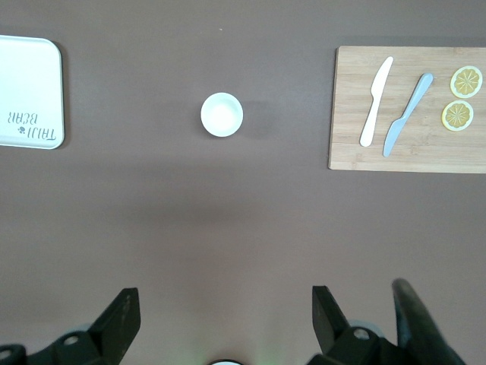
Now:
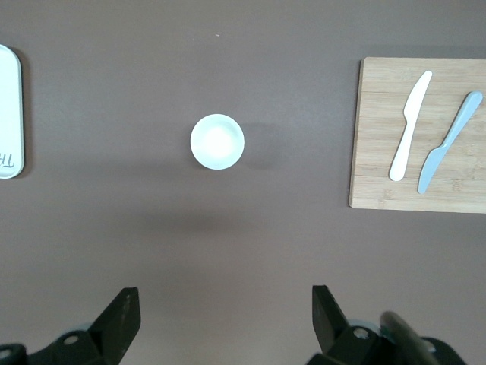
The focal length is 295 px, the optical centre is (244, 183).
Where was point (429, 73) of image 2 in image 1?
[391, 58]
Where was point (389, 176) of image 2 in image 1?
[360, 143]
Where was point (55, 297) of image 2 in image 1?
[90, 247]
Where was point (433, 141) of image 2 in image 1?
[395, 114]
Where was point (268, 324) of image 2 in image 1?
[264, 266]
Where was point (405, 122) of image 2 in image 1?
[372, 98]
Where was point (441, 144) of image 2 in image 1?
[401, 116]
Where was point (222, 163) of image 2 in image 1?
[224, 133]
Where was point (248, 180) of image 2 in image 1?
[246, 148]
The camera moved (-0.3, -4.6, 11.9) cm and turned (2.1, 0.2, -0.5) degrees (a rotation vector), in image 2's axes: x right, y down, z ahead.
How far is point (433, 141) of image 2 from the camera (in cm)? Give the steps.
Match in image 1: (395, 114)
Lens distortion: small
With the camera's turn undone = (395, 114) rotated by (-2.1, -0.2, 0.5) degrees = (393, 127)
Shift in x = 393 − 433 = -40 px
Pixels from centre = 393 − 244 = 149 px
Depth = (focal length × move right − pixels from centre × move ahead) ÷ shift = (295 × (-0.3) − 149 × 11.9) ÷ (-40) = (-88.5 − 1773.1) ÷ (-40) = -1861.6 ÷ (-40) = 46.5 cm
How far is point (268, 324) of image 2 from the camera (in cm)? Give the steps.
Match in image 1: (264, 266)
Lens distortion: small
With the camera's turn undone = (264, 266) rotated by (-2.1, -0.2, 0.5) degrees = (262, 278)
Shift in y = 278 − 324 = -46 px
Pixels from centre = 278 − 183 = 95 px
Depth = (focal length × move down − pixels from centre × move ahead) ÷ shift = (295 × (-4.6) − 95 × 11.9) ÷ (-46) = (-1357 − 1130.5) ÷ (-46) = -2487.5 ÷ (-46) = 54.1 cm
